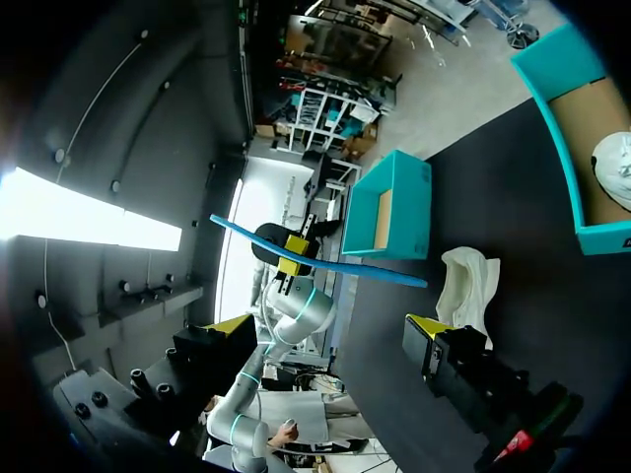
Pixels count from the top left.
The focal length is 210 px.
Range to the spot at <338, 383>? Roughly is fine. Close to 1.90 m.
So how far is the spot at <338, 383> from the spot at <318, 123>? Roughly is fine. About 4.33 m apart.
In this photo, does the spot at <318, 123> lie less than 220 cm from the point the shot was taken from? nope
